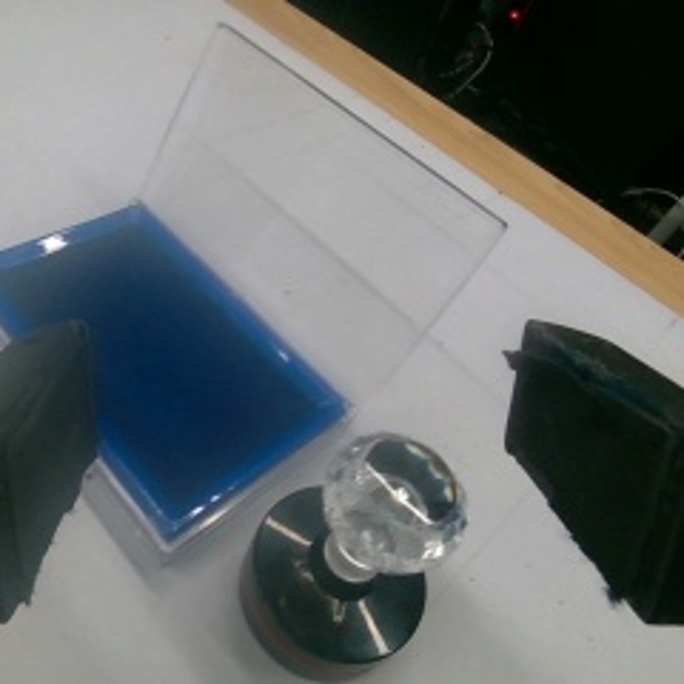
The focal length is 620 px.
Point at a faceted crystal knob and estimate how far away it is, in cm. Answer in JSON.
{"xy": [394, 491], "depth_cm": 14.0}
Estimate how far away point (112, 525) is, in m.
0.20
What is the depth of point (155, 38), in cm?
41.9
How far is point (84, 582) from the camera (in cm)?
18.3
